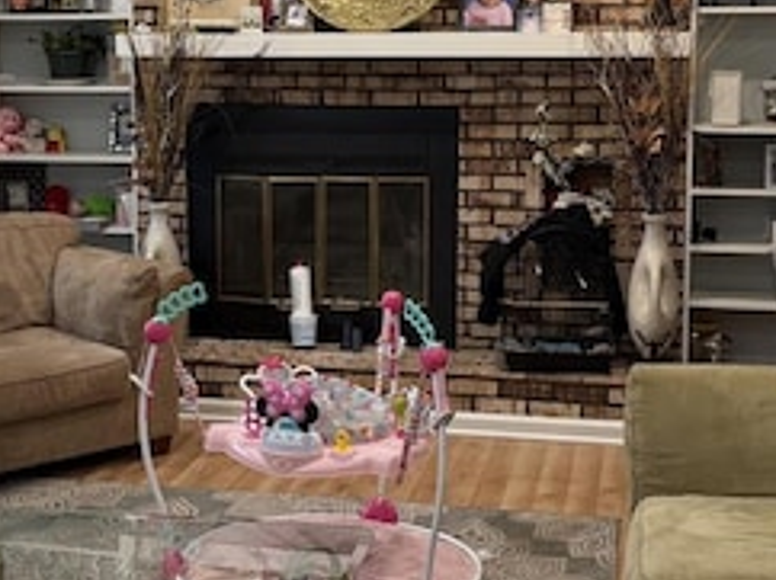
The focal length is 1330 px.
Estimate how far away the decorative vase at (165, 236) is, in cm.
548.0
